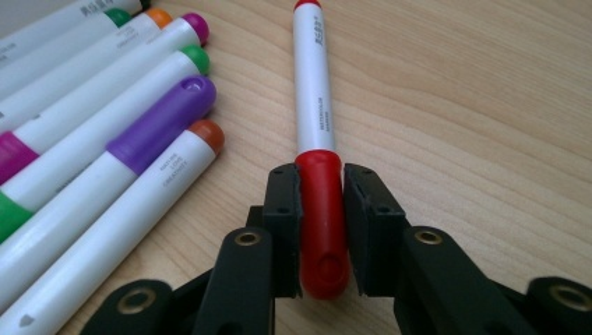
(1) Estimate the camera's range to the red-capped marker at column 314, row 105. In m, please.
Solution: Around 0.102m.
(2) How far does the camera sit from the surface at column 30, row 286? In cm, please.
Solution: Around 9.5cm.
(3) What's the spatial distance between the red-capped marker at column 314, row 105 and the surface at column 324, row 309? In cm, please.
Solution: Around 6.8cm.
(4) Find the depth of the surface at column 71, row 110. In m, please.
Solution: Around 0.114m.
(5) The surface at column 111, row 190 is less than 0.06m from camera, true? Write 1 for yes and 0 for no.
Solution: 0
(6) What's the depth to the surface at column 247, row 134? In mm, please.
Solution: Around 128mm.
